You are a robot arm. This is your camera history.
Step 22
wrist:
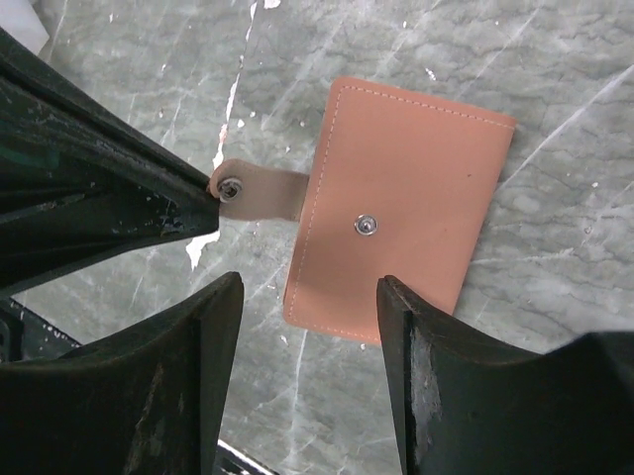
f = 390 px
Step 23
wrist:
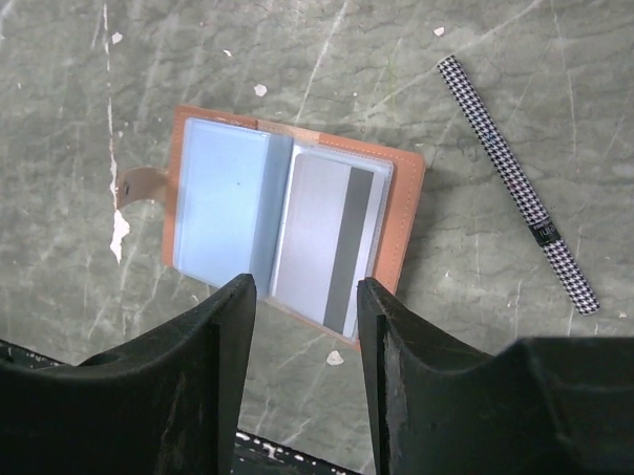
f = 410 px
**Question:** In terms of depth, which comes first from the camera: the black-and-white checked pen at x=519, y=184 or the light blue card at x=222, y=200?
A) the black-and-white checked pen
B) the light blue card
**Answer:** A

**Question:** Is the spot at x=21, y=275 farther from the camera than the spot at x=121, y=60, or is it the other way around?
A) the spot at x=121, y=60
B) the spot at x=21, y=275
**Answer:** B

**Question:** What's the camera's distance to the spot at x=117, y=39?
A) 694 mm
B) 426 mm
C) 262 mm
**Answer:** C

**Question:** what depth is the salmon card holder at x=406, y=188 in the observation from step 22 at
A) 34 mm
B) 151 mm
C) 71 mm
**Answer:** B

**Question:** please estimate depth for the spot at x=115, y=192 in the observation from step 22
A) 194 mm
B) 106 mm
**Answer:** B

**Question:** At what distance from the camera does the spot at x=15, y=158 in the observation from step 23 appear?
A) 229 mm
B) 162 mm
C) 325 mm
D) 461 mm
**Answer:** C

